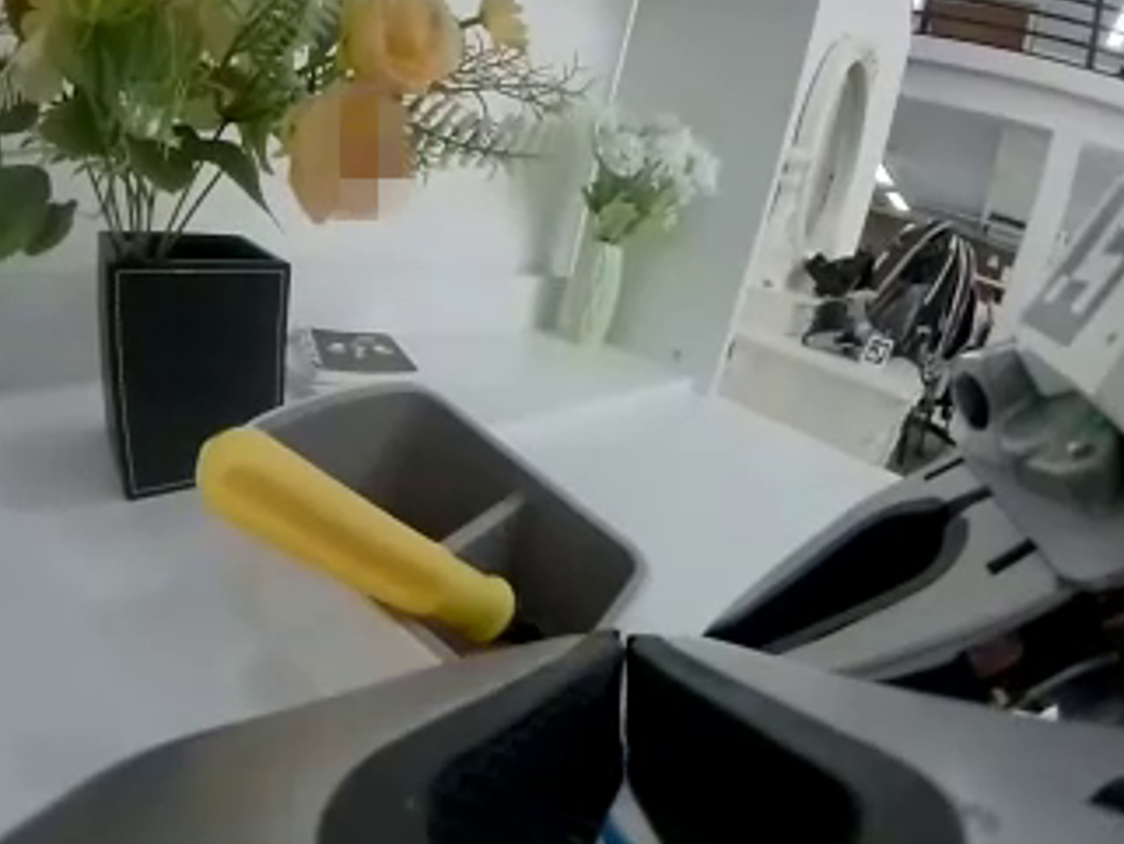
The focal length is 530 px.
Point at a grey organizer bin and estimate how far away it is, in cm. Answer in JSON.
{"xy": [537, 520], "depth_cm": 20.1}
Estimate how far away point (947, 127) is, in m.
3.758
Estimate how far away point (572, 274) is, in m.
0.644
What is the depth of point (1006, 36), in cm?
315.4
